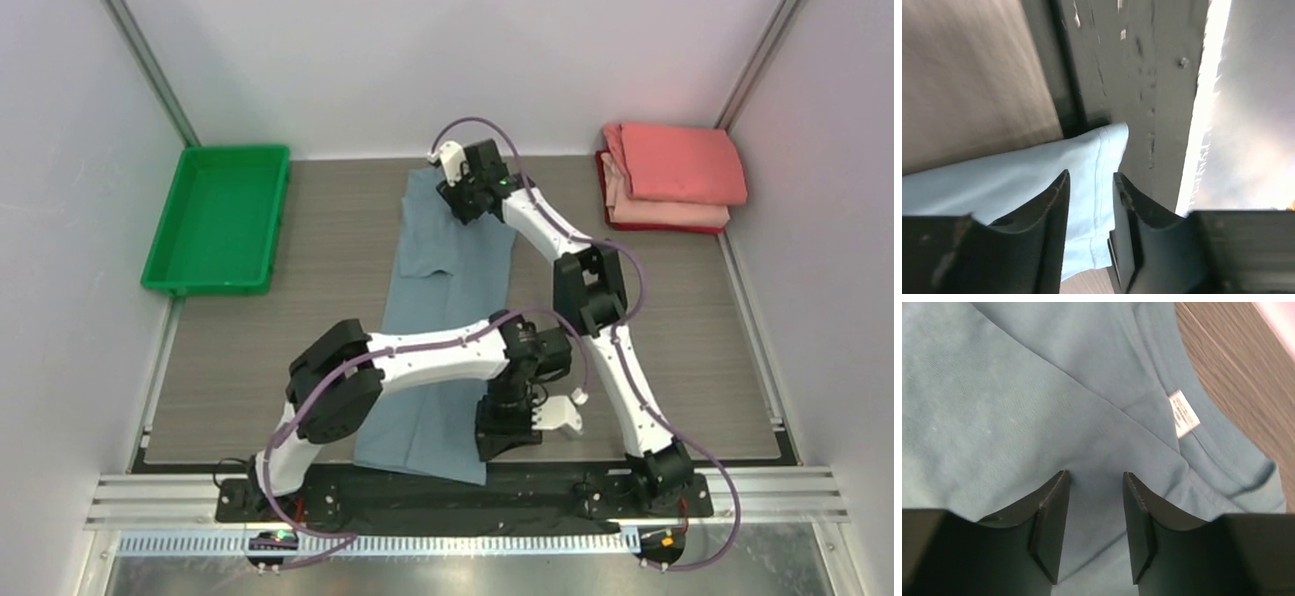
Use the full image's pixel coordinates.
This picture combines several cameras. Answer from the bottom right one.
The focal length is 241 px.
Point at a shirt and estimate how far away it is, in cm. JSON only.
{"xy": [1025, 394], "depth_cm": 14.2}
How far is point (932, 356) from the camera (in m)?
0.133
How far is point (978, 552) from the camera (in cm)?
4.6
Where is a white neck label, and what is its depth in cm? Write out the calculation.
Location: (1181, 413)
Edge pixels: (1169, 397), (1189, 430)
Size in pixels = √((1189 − 1169)² + (430 − 397)²) = 39 px
Real size ≈ 2.7 cm
Depth = focal length × real size ÷ size in pixels = 241 × 2.7 ÷ 39 = 16.7 cm
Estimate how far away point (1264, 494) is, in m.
0.179
